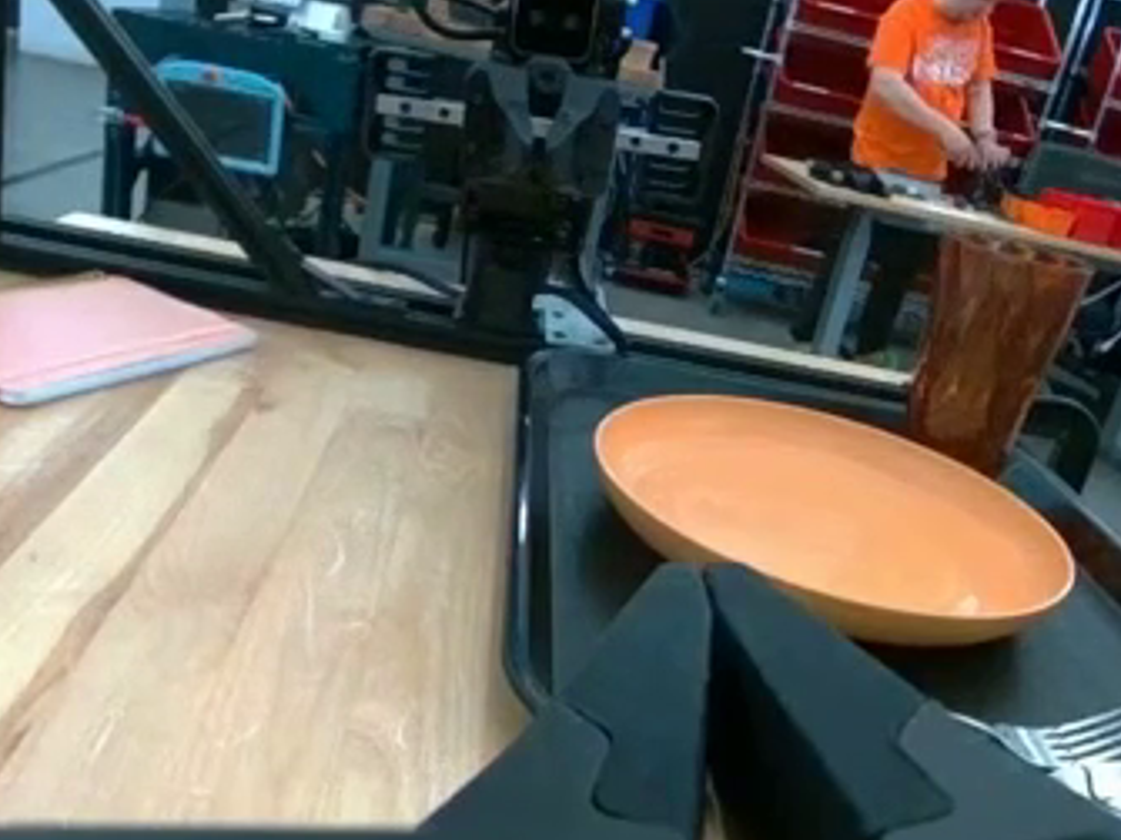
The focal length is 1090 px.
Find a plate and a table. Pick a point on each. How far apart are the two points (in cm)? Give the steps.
Plate: at (834, 510), depth ≈ 58.8 cm
Table: at (286, 583), depth ≈ 42.6 cm
Offset across the image ≈ 25.3 cm
Depth offset = 58.8 − 42.6 = 16.2 cm
Total distance = √(offset across the image² + depth offset²) = √(25.3² + 16.2²) = 30.0 cm
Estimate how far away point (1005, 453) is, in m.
0.645
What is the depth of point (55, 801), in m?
0.298
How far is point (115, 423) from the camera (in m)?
0.526
